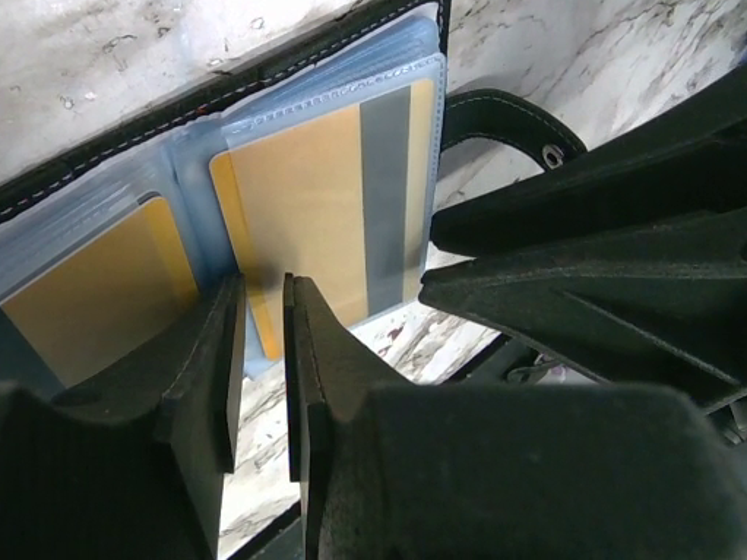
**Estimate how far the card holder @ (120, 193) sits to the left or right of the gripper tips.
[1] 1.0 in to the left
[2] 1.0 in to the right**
1

